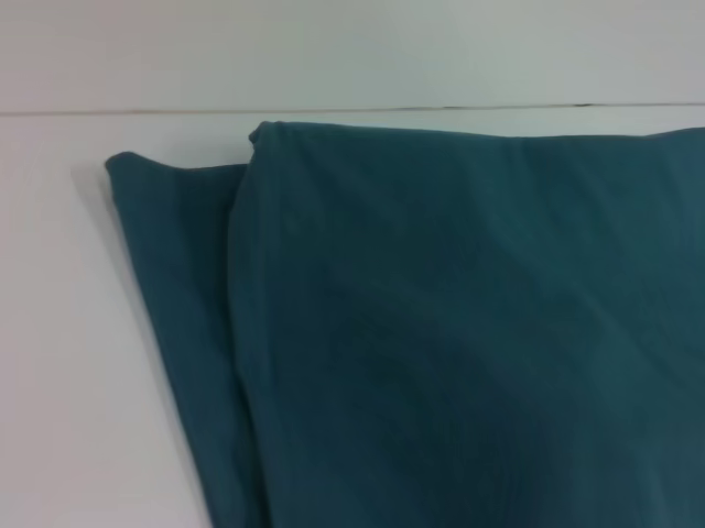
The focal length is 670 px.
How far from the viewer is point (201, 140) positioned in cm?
30.5

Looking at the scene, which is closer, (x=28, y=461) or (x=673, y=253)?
(x=28, y=461)

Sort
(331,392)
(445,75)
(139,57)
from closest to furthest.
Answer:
(331,392), (139,57), (445,75)

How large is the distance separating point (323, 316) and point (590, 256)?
14.5 cm

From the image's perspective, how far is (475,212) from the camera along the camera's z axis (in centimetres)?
29.8

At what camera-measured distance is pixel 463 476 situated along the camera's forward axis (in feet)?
0.723

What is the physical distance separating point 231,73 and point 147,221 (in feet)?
0.404

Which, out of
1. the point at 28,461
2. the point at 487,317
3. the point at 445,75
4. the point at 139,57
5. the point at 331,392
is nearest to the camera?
the point at 28,461

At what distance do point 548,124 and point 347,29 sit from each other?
0.136 meters

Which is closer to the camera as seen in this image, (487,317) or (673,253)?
(487,317)

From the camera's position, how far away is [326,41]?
0.394m

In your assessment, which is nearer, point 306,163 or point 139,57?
point 306,163

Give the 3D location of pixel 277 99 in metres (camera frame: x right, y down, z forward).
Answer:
(-0.035, -0.086, 0.343)

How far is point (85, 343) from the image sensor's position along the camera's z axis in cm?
22.2

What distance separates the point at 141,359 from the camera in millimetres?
225

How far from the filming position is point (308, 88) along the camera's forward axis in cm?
35.7

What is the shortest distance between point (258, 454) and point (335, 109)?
20.2 cm

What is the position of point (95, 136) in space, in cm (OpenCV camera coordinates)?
(-10.5, -5.6, 28.5)

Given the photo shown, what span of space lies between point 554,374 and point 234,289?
0.125 meters

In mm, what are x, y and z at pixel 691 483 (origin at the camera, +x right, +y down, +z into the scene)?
(125, 78, 244)

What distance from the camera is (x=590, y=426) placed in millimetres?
248

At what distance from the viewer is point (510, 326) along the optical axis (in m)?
0.265

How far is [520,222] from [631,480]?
120mm
